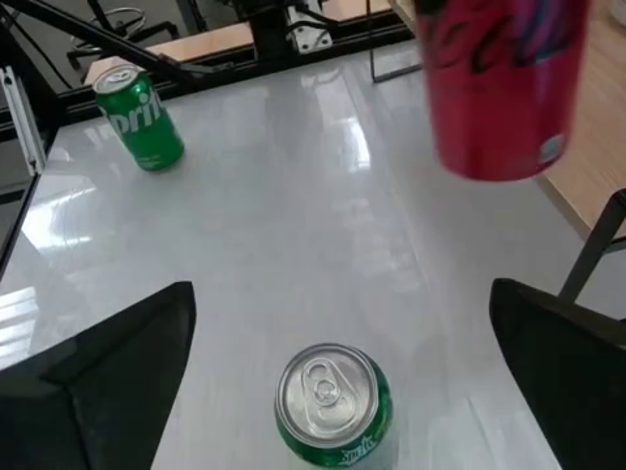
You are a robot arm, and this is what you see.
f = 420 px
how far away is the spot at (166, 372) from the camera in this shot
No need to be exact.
9 cm from the camera.
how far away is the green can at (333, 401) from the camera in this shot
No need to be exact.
22 cm from the camera.
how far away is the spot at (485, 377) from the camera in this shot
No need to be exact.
33 cm from the camera.
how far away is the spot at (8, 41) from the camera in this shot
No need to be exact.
56 cm from the camera.
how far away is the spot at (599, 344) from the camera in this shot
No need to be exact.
7 cm from the camera.
